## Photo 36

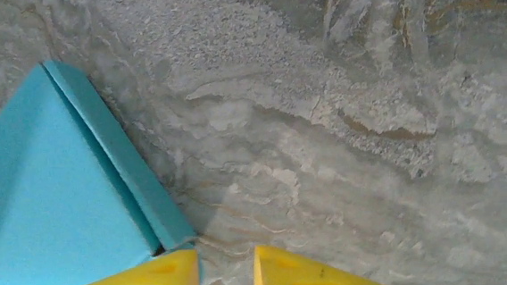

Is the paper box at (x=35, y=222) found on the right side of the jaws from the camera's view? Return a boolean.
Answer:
false
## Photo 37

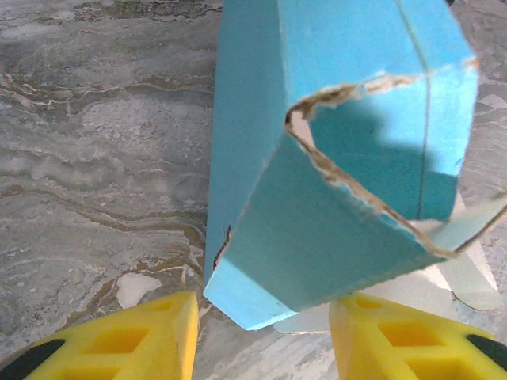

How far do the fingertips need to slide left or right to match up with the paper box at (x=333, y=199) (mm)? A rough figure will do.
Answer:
right 12
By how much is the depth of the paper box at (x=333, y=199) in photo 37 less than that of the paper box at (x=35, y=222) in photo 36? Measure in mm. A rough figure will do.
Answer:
140
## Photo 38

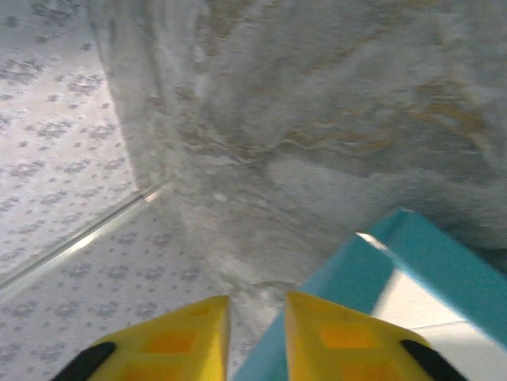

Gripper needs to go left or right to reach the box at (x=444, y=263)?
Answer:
right
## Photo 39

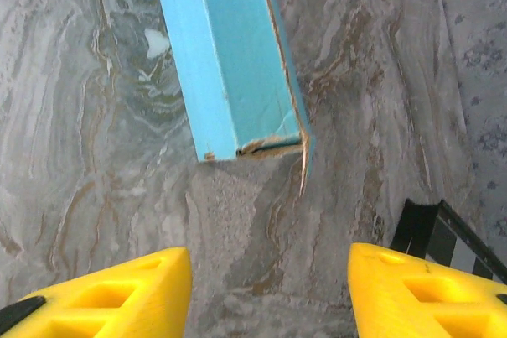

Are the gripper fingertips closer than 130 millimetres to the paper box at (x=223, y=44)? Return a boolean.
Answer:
true
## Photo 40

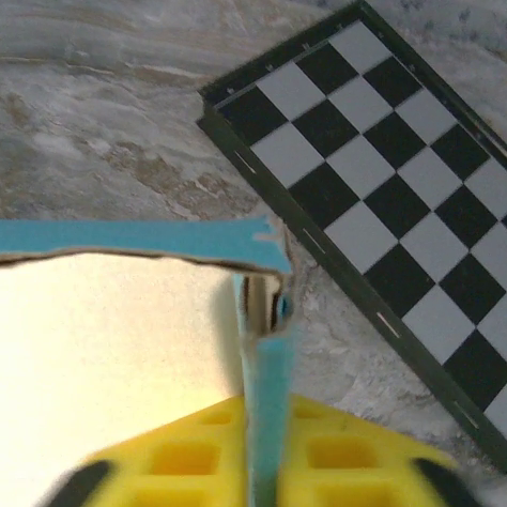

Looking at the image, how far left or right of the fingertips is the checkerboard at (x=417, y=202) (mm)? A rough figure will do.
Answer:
right 119
